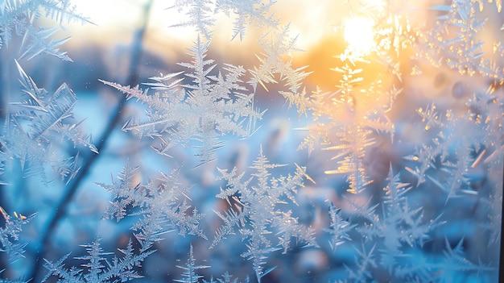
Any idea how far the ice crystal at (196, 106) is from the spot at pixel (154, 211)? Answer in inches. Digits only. 1.3
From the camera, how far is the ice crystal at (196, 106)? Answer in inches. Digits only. 5.4
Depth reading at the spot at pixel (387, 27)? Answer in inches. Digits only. 5.5
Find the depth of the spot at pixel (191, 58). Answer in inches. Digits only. 5.3
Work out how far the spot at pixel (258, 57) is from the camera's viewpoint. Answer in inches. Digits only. 5.4
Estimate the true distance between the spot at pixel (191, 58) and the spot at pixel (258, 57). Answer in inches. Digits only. 0.8
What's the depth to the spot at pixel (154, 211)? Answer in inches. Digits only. 5.4
